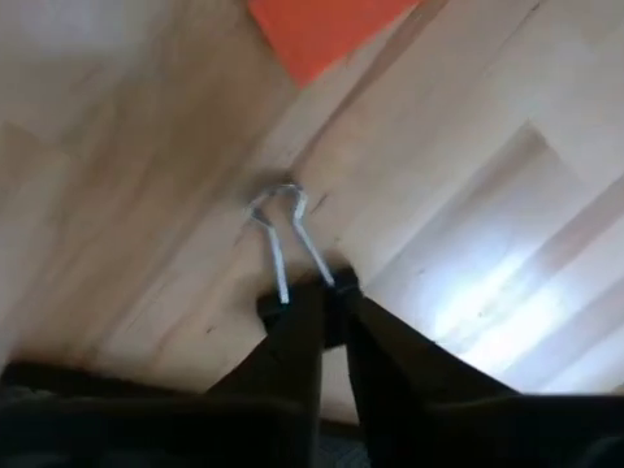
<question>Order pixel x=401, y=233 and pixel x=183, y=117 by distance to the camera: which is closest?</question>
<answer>pixel x=183, y=117</answer>
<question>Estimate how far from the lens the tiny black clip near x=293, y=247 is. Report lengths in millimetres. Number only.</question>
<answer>116</answer>
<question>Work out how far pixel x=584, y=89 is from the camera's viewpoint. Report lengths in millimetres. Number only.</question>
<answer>112</answer>
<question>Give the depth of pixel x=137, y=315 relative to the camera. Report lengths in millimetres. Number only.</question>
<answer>117</answer>
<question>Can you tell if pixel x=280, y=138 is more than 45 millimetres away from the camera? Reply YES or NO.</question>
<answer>YES</answer>
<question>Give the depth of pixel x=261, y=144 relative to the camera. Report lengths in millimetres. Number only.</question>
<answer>99</answer>
